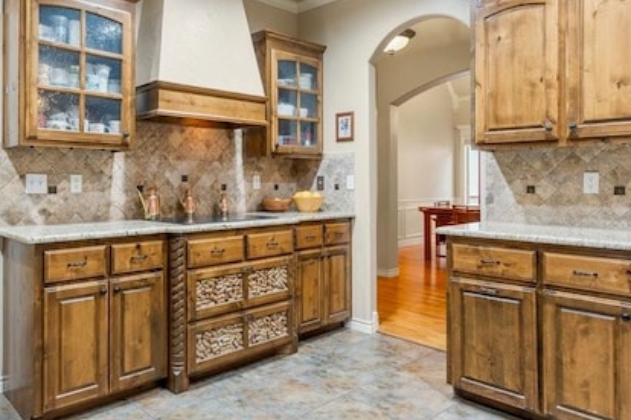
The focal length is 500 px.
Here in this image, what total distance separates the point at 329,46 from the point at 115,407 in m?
3.20

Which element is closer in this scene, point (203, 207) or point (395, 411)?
point (395, 411)

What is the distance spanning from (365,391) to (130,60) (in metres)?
2.41

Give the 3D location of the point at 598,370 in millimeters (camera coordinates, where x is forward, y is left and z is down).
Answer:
(2451, -1245, 707)

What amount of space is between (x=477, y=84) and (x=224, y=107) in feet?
5.29

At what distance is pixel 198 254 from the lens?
2916mm

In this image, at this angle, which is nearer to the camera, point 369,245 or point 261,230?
point 261,230

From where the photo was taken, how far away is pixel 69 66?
106 inches

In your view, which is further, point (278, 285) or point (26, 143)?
point (278, 285)

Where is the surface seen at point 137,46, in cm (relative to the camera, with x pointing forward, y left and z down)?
(325, 122, -113)

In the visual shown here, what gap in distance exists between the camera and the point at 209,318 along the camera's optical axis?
300cm

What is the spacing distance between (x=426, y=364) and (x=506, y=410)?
735 mm

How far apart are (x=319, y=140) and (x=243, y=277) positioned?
1607mm

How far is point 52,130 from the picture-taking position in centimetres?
262

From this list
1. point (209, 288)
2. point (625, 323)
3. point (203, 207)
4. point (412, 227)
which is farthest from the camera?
point (412, 227)

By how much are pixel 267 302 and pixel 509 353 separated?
1445mm

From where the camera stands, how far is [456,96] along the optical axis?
32.2ft

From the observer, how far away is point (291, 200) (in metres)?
4.35

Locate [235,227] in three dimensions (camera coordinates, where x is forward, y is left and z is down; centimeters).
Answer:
(311, 51, 11)

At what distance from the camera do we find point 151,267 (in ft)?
9.05

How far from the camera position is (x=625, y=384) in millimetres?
2382

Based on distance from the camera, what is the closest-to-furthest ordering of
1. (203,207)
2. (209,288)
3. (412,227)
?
(209,288) → (203,207) → (412,227)

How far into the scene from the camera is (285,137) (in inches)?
160
